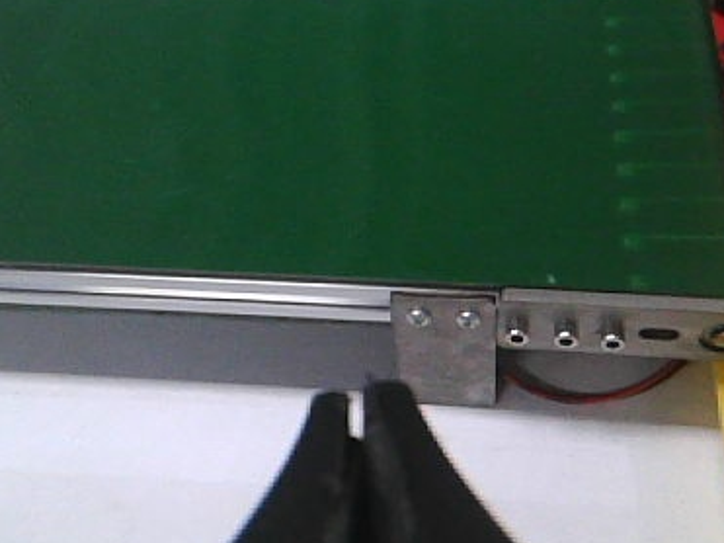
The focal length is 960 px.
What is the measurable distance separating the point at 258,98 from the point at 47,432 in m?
0.147

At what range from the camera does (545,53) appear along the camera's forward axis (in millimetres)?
355

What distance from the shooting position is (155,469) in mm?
352

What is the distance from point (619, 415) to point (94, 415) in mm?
193

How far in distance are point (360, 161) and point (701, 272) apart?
11.7cm

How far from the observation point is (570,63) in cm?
35.1

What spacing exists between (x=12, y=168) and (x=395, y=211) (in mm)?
140

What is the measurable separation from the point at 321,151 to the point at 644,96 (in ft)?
0.382

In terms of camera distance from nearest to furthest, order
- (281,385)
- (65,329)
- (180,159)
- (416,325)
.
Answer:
(416,325), (180,159), (281,385), (65,329)

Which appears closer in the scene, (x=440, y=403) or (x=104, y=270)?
(x=104, y=270)

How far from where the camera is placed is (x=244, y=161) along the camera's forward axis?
337 mm

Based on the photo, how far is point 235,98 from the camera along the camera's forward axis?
0.355 meters

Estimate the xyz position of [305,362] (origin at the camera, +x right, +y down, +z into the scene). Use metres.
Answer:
(-0.022, 0.035, 0.373)

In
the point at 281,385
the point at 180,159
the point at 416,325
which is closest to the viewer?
the point at 416,325

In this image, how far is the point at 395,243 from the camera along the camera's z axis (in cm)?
31.1

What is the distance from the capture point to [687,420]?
1.132ft

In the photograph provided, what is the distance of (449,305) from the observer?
11.89 inches

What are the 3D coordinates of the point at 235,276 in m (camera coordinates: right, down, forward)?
(-0.041, 0.002, 0.309)

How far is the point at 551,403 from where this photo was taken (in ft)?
1.161

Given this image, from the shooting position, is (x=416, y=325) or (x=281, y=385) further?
(x=281, y=385)

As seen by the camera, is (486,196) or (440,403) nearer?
(486,196)

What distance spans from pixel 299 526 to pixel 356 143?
263 mm

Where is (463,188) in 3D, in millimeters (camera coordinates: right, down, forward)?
(34, -28, 322)
